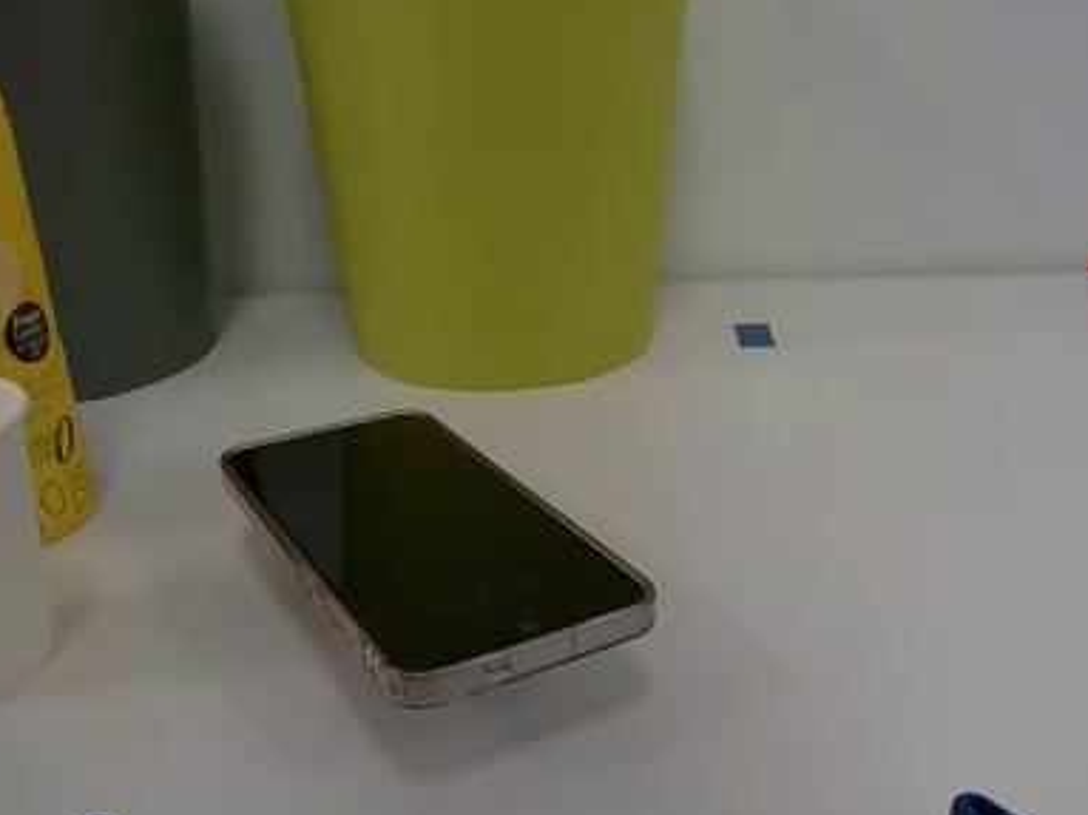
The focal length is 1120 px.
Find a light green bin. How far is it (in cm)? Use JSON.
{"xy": [490, 89], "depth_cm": 46.7}
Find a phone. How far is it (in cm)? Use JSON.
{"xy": [433, 566], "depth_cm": 31.7}
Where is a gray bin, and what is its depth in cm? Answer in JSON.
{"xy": [83, 12], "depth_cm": 47.0}
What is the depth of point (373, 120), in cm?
48.5
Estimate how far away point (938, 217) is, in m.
0.674
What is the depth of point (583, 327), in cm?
53.6
